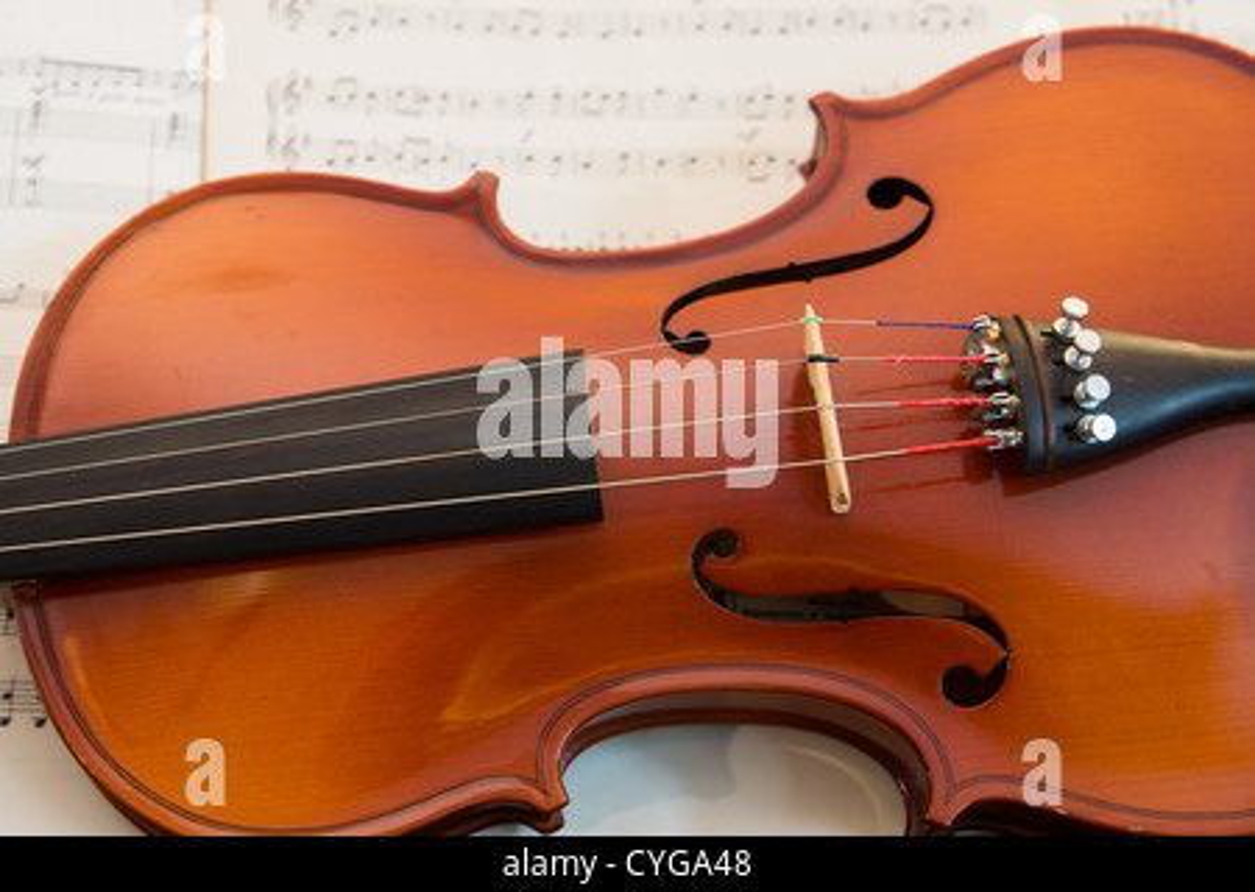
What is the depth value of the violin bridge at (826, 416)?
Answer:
340 mm
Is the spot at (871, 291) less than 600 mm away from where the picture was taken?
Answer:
yes
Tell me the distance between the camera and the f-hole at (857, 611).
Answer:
348 mm
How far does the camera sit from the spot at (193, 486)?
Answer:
338 mm
